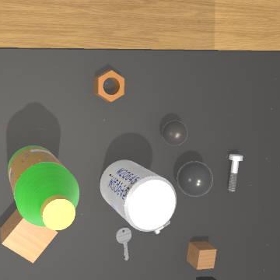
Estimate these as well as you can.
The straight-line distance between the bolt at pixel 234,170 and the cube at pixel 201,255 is 0.153 meters.
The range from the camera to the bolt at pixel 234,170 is 0.617 meters.
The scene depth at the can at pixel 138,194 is 0.442 meters.
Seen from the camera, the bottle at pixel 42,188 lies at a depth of 0.346 meters.
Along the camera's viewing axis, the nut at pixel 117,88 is 0.511 meters out.
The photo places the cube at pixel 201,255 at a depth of 0.593 meters.
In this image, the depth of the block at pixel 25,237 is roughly 0.453 meters.
